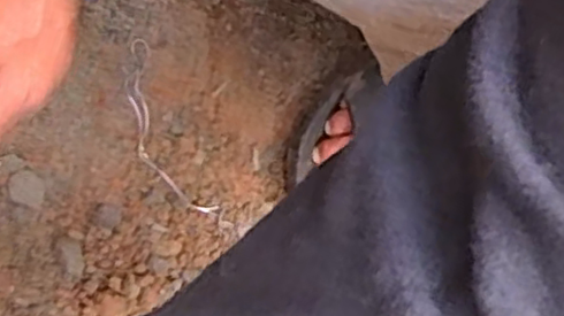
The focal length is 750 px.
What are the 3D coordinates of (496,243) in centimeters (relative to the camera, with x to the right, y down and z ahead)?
(2.5, 1.0, 9.3)

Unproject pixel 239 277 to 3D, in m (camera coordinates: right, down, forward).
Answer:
(-0.008, 0.023, 0.146)

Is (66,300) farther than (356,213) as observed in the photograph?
Yes

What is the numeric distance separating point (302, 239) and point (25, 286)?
0.397 metres

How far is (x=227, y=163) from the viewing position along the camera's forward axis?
511mm

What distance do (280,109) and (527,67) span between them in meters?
0.423

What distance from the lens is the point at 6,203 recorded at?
49.5 cm

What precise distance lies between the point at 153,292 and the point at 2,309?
101mm

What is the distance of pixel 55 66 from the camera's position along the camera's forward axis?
1.266 feet

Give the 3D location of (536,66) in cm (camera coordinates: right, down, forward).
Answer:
(3.1, -1.1, 9.5)

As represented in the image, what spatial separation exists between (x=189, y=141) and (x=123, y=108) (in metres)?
0.050

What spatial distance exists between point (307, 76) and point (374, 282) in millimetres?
425

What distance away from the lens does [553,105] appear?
90mm

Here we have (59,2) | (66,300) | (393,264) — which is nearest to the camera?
(393,264)

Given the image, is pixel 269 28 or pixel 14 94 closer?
pixel 14 94

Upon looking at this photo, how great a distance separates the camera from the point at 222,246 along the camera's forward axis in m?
0.501

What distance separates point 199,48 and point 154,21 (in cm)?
3.5

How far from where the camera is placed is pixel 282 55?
51.9 centimetres

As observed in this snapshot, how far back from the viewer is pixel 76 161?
1.638 feet

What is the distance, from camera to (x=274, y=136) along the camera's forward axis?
1.700 feet

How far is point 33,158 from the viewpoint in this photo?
0.495m

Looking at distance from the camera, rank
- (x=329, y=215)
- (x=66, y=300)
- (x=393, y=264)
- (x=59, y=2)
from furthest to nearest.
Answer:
(x=66, y=300) > (x=59, y=2) > (x=329, y=215) > (x=393, y=264)
